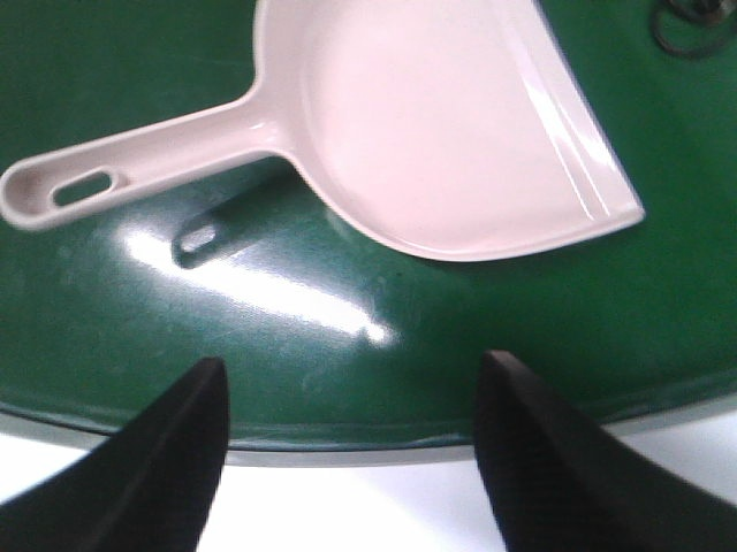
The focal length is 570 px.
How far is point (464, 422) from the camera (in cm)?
31.0
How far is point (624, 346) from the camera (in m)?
0.309
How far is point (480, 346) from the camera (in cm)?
31.6
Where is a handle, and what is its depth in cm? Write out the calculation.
Position in the image: (144, 161)
Endpoints: (128, 131), (147, 195)
Apparent size = sqrt((147 - 128)**2 + (195 - 131)**2) = 67 px
Actual size ~ 3.0 cm
Depth = focal length * actual size / apparent size = 570 * 3.0 / 67 = 25.5 cm
